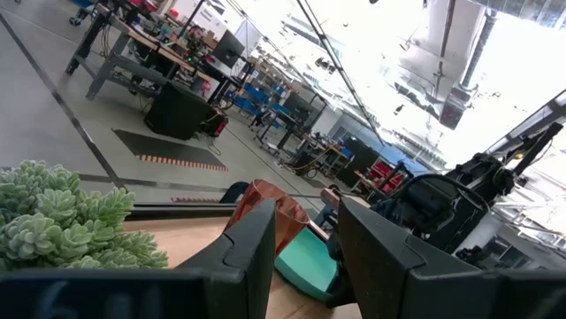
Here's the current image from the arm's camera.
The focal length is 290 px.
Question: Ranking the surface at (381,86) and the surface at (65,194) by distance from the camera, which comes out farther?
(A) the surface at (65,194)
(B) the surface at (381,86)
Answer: B

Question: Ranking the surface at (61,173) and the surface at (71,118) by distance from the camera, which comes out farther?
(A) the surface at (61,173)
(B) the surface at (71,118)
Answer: B

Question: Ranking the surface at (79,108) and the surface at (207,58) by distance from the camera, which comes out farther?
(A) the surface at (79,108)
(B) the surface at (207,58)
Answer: B

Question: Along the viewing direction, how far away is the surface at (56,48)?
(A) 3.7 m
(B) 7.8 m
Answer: A

